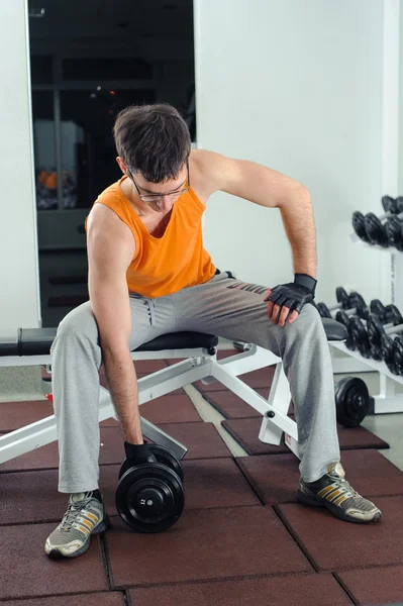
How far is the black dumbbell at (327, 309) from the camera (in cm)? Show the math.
Endpoints: (320, 315), (347, 293)
True span ≈ 14.6 cm
Apparent span = √((347 - 320)² + (315 - 293)²) = 35 px
Focal length ≈ 800 px
Distance from the camera = focal length · true span / apparent span = 800 · 14.6 / 35 = 333.7 cm
